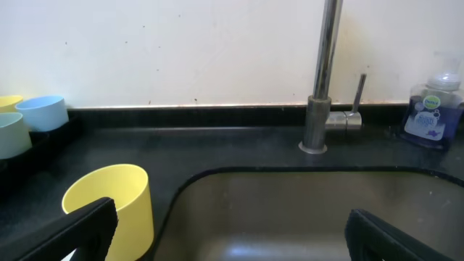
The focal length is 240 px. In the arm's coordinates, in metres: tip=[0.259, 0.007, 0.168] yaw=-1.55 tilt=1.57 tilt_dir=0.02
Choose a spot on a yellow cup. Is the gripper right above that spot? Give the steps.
Yellow cup: at (118, 181)
Spot straight below the gripper: below the picture
Offset right in the picture ≈ -0.136 m
Offset up in the picture ≈ 0.138 m
Picture right, in the arm's axes = (cos(yaw), sin(yaw)) = (cos(-1.55), sin(-1.55)) = (0.021, -1.000)
Picture up, in the arm's axes = (-sin(yaw), cos(yaw)) = (1.000, 0.021)
Move = offset right × picture right + offset up × picture up = -0.136 × (0.021, -1.000) + 0.138 × (1.000, 0.021) = (0.135, 0.139) m
Goal = tip + move = (0.259, 0.007) + (0.135, 0.139) = (0.394, 0.146) m
Length of the move = √(0.135² + 0.139²) = 0.194 m
Lined up (within 0.02 m)? 0.194 ≥ 0.02, so no
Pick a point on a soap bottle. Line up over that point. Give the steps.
Soap bottle: at (431, 120)
Spot straight below the gripper: below the picture
Offset right in the picture ≈ 0.318 m
Offset up in the picture ≈ 0.288 m
Picture right, in the arm's axes = (cos(yaw), sin(yaw)) = (cos(-1.55), sin(-1.55)) = (0.021, -1.000)
Picture up, in the arm's axes = (-sin(yaw), cos(yaw)) = (1.000, 0.021)
Move = offset right × picture right + offset up × picture up = 0.318 × (0.021, -1.000) + 0.288 × (1.000, 0.021) = (0.295, -0.312) m
Goal = tip + move = (0.259, 0.007) + (0.295, -0.312) = (0.554, -0.305) m
Length of the move = √(0.295² + (-0.312)²) = 0.429 m
Already lined up (within 0.02 m)? 0.429 ≥ 0.02, so no
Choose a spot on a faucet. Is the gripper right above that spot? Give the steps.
Faucet: at (322, 119)
Spot straight below the gripper: below the picture
Offset right in the picture ≈ 0.133 m
Offset up in the picture ≈ 0.269 m
Picture right, in the arm's axes = (cos(yaw), sin(yaw)) = (cos(-1.55), sin(-1.55)) = (0.021, -1.000)
Picture up, in the arm's axes = (-sin(yaw), cos(yaw)) = (1.000, 0.021)
Move = offset right × picture right + offset up × picture up = 0.133 × (0.021, -1.000) + 0.269 × (1.000, 0.021) = (0.272, -0.127) m
Goal = tip + move = (0.259, 0.007) + (0.272, -0.127) = (0.531, -0.120) m
Length of the move = √(0.272² + (-0.127)²) = 0.300 m
Lined up (within 0.02 m)? 0.300 ≥ 0.02, so no
